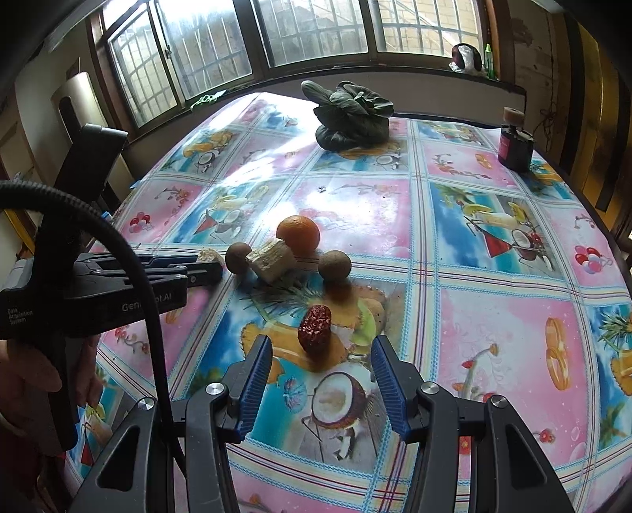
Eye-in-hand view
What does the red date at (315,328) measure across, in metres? Something like 0.019 metres.
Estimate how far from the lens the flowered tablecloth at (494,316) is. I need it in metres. 0.132 metres from the camera.
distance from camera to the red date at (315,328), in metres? Its depth is about 0.140 metres.
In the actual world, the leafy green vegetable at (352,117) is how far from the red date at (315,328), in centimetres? Just about 32.3 centimetres.
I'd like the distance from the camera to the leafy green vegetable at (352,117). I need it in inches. Its depth is about 11.9 inches.
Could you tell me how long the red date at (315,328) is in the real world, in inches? Somewhere around 1.2 inches.
